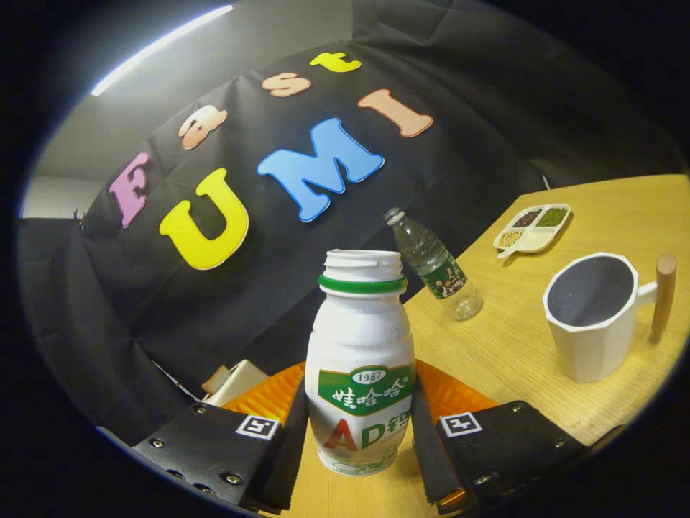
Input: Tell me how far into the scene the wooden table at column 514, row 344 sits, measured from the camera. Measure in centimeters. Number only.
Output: 21.7
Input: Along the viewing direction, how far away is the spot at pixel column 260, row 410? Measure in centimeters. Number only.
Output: 7.7
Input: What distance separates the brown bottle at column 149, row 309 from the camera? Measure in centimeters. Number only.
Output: not in this picture
